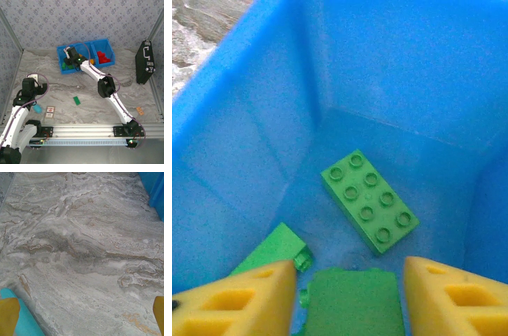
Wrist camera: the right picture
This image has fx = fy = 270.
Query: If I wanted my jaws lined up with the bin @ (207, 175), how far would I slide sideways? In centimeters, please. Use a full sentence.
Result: In the left-right direction, the bin @ (207, 175) is displaced from the claw by 5.6 centimeters to the left.
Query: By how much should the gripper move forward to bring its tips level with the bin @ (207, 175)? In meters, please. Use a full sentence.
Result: The along-axis distance from the fingertips to the bin @ (207, 175) works out to 0.027 meters.
